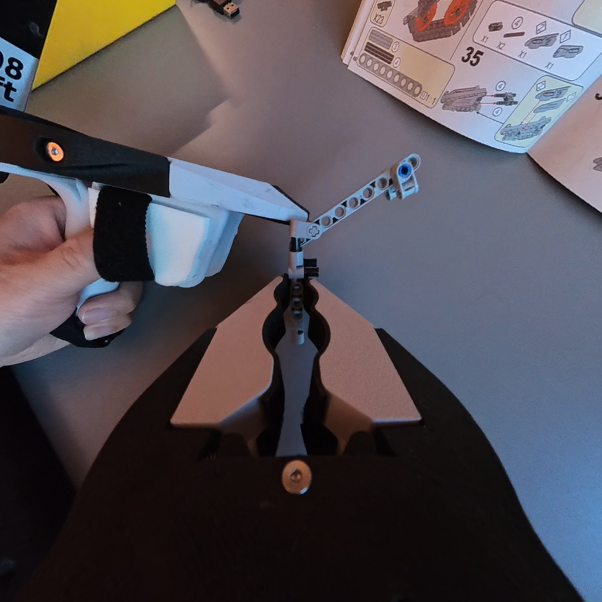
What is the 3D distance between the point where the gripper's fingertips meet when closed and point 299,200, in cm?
7.9

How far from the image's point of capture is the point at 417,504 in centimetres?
4.6

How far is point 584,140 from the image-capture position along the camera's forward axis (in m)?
0.17

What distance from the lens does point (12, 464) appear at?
14.3 cm

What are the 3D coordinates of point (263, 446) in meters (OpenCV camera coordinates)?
(-0.023, 0.087, 0.151)

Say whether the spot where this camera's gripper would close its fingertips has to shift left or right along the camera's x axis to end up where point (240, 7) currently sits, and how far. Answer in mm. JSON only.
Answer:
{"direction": "left", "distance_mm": 62}

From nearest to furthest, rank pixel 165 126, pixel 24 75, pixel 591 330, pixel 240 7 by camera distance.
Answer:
pixel 24 75, pixel 591 330, pixel 165 126, pixel 240 7

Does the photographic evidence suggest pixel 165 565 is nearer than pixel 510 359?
Yes

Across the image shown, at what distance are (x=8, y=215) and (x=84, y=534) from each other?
14.6cm

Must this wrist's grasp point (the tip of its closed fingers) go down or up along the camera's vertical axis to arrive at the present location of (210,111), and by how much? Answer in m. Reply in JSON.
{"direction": "up", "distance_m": 0.159}

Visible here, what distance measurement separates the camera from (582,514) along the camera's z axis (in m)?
0.13

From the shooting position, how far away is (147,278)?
0.398ft

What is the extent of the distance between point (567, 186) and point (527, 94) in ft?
0.23

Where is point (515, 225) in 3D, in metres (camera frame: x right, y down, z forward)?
(0.152, -0.053, 0.179)

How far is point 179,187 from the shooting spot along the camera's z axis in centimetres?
10.5

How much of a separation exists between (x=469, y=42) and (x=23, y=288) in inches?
11.43

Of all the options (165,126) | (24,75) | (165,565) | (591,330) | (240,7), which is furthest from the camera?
(240,7)

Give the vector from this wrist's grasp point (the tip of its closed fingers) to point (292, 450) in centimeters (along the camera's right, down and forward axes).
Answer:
(-0.3, 10.2, -0.3)

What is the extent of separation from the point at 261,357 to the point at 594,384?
19.9cm

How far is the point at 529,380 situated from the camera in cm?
15.2

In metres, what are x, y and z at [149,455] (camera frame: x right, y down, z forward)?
(-0.034, 0.035, 0.057)

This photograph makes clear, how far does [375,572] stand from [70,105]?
0.39 metres

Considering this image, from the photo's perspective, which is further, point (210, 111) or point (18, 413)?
point (210, 111)

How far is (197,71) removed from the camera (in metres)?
0.24

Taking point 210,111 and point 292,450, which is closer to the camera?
point 292,450

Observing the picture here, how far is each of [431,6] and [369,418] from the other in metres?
0.27

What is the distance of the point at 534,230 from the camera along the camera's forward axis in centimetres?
17.7
